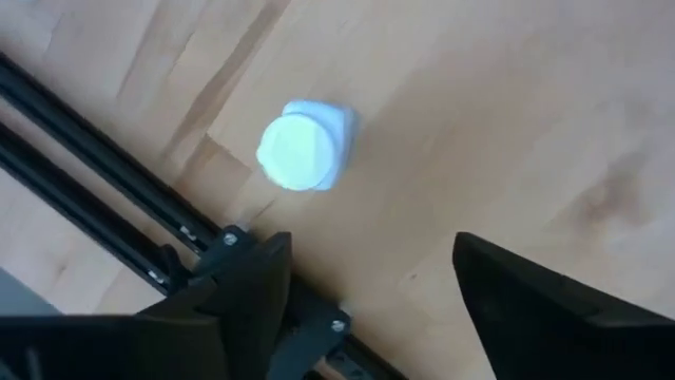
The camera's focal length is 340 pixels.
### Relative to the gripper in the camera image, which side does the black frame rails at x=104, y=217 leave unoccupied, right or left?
right

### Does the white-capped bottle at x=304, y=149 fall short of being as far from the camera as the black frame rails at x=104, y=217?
yes

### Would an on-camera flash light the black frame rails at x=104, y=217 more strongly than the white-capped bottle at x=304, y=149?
no

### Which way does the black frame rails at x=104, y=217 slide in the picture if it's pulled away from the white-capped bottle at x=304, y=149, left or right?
left

